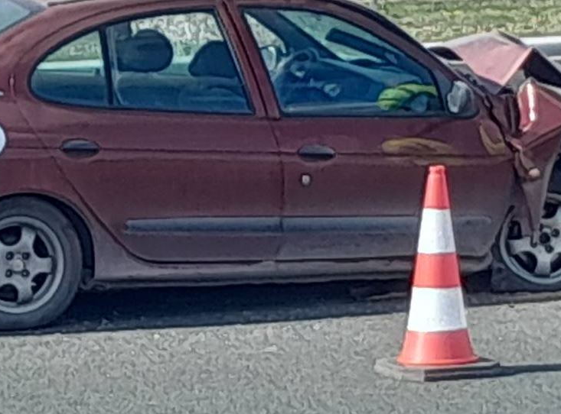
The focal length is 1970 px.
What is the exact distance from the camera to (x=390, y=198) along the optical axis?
8647mm

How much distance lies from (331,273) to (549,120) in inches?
48.0

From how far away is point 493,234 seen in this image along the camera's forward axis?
8869 mm

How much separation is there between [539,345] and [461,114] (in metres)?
1.23

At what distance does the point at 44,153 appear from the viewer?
803 cm

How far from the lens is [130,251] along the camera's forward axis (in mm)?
8280

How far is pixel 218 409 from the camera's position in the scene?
6973 mm

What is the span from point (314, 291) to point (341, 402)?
222 centimetres

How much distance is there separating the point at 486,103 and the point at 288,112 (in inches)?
38.8

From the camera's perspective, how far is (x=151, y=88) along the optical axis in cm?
831

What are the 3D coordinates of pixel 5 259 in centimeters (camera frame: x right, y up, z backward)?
(-113, -22, -809)

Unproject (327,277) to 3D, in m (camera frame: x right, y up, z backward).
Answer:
(0.21, -0.31, -8.74)

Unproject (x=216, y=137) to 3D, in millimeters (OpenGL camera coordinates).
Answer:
(-268, 295, -8303)

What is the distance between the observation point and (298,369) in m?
7.60

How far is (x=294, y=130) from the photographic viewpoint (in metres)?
8.42

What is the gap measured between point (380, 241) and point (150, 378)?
1625mm

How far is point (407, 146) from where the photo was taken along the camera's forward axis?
8.63 metres

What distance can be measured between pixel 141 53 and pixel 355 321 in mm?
1481
